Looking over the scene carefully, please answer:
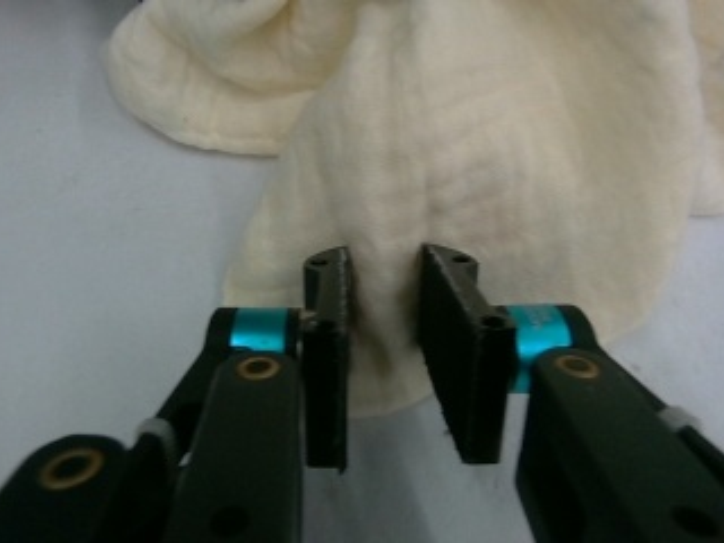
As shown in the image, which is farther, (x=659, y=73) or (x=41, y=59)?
(x=41, y=59)

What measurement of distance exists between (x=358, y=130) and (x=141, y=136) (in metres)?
0.071

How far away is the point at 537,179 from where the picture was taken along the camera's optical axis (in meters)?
0.101

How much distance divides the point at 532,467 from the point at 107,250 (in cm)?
10.3

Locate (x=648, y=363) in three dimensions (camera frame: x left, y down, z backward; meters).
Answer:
(-0.061, 0.020, -0.109)

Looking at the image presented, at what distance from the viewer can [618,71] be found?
0.102 m

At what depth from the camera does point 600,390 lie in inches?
2.52

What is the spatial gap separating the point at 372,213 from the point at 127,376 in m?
0.063

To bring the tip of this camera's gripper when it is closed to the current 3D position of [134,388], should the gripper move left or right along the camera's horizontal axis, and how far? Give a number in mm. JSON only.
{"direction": "left", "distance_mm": 51}

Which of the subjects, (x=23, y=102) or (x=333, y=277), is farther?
(x=23, y=102)

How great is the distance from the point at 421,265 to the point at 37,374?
86mm

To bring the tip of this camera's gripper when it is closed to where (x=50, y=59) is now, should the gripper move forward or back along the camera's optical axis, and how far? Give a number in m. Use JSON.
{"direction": "forward", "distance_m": 0.030}

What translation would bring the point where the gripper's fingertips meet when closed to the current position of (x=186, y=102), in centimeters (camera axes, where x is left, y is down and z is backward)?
(5.0, -5.4, -1.8)

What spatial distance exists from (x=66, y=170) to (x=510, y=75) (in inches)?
4.43

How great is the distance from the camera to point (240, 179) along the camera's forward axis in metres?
0.126

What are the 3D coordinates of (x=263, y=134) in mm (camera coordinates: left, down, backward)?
(24, -33, -118)

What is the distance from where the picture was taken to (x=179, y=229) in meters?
0.119

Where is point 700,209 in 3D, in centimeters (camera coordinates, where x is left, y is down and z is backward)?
(-7.8, -1.5, -11.8)

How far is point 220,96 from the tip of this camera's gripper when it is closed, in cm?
6.7

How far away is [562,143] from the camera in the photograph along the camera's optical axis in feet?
0.341

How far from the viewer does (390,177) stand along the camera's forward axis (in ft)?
0.313

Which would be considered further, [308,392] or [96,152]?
[96,152]

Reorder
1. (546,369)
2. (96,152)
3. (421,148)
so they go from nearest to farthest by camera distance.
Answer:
(546,369) → (421,148) → (96,152)

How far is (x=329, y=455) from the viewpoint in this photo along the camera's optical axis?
0.074 meters

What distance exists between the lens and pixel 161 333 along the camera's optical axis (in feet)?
0.353

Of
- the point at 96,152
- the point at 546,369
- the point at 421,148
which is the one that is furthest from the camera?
the point at 96,152

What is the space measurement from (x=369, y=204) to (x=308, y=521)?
0.062m
